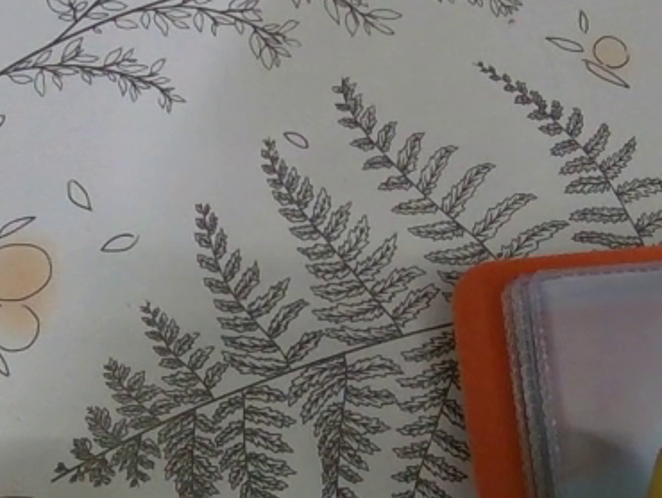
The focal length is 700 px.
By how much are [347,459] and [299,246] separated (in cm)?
3.9

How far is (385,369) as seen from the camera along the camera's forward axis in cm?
12.9

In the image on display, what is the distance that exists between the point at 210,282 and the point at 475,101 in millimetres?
64

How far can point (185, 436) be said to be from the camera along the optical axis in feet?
0.40

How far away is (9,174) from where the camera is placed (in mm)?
129

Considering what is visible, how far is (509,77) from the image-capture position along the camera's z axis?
143 mm

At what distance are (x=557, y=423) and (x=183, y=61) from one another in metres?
0.10

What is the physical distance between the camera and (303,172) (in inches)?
5.30

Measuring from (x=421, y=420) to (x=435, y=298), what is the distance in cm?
2.2

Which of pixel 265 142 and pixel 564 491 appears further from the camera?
pixel 265 142

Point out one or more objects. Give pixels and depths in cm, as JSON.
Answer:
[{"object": "card holder", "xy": [496, 411], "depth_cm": 11.9}]

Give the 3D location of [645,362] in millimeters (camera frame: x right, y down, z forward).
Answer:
(52, 19, 119)

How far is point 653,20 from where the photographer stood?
149mm

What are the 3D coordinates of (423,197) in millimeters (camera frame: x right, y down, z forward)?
(18, -10, 136)

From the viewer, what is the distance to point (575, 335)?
4.63 inches

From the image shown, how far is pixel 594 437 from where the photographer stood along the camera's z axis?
0.381 feet
